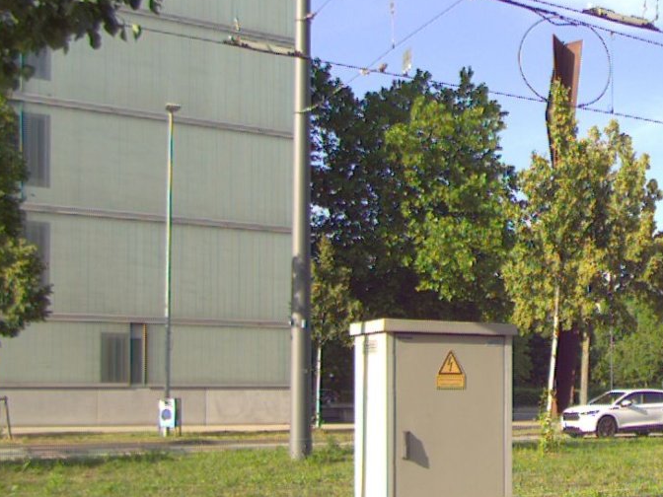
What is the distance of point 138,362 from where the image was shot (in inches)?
1458

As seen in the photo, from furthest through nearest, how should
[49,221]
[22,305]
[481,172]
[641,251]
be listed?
[481,172]
[49,221]
[641,251]
[22,305]

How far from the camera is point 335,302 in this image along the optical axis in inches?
1313

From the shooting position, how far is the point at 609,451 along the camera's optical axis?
55.8 ft

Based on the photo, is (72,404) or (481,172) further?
(481,172)

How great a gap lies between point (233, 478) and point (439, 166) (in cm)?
3467

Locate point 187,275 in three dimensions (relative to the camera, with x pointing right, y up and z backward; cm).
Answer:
(-517, -106, -3811)

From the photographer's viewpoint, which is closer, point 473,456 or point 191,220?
point 473,456

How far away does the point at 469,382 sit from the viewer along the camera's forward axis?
6150mm

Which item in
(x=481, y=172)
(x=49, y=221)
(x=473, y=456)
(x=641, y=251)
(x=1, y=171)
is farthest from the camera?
(x=481, y=172)

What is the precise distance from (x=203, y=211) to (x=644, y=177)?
16.7m

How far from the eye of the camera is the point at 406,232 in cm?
4411

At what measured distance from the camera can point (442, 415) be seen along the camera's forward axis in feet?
19.8

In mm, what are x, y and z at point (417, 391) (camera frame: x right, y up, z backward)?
(538, -854, -6029)

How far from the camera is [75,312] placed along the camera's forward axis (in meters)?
36.5

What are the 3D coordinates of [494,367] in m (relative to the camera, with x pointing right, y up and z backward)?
(1.05, -0.73, -6.18)

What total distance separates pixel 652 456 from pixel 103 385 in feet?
79.6

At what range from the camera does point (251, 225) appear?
39.2 metres

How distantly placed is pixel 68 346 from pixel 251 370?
6.49 meters

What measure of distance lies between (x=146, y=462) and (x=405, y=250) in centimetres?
2769

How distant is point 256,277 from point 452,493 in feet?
109

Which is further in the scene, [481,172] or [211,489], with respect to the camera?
[481,172]

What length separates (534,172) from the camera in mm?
19097
